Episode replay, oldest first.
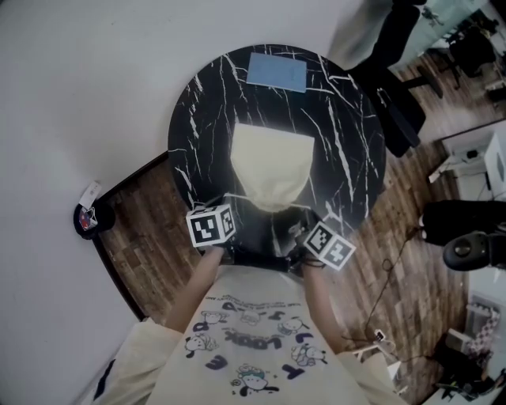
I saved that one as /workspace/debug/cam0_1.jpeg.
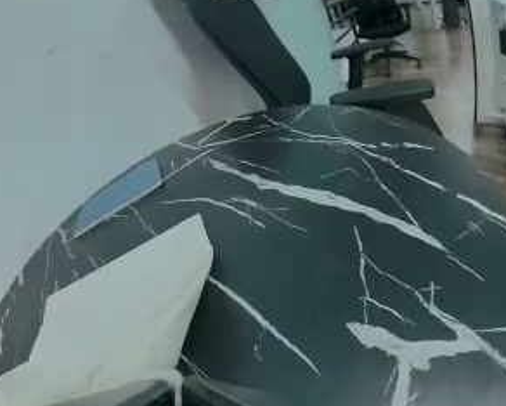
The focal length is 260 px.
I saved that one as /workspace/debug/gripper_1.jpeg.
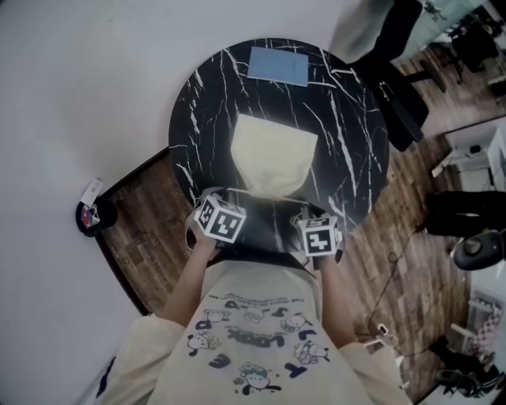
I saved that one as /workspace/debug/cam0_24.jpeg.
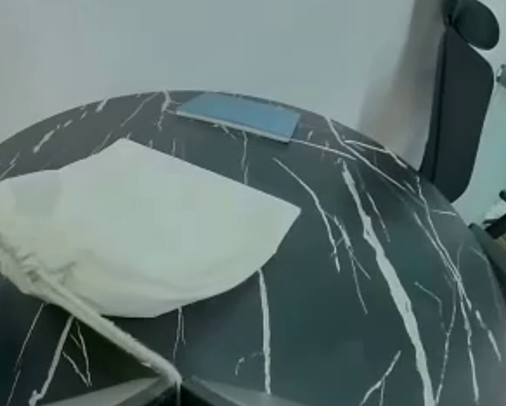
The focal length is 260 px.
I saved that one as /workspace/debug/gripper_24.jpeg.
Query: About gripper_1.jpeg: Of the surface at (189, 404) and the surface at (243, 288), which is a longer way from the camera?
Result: the surface at (243, 288)
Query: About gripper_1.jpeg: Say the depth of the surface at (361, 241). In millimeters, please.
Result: 228 mm
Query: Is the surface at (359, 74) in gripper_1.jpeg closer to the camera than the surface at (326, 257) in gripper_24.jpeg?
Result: no
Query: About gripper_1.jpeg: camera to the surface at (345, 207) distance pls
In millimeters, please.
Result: 267 mm
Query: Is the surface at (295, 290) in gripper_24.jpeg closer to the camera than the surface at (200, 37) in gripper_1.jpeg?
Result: yes
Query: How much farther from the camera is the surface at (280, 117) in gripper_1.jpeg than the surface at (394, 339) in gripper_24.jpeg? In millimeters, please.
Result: 307 mm
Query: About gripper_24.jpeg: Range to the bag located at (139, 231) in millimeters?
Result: 224 mm
